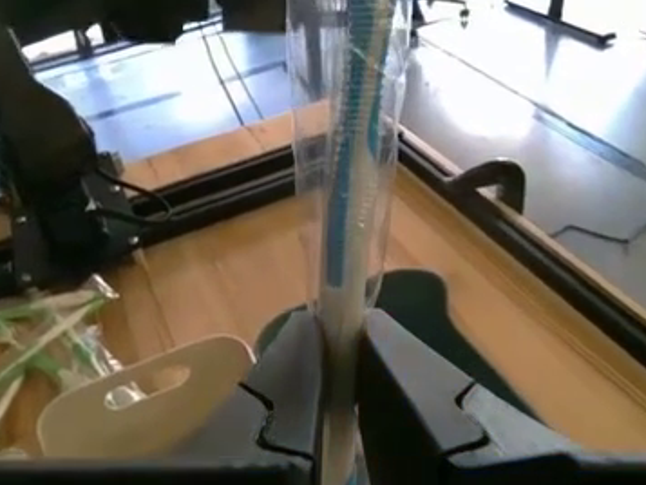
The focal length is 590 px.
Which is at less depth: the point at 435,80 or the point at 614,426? the point at 614,426
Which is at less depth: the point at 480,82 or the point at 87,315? the point at 87,315
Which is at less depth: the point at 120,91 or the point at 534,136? the point at 534,136
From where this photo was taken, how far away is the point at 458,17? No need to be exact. around 11 feet
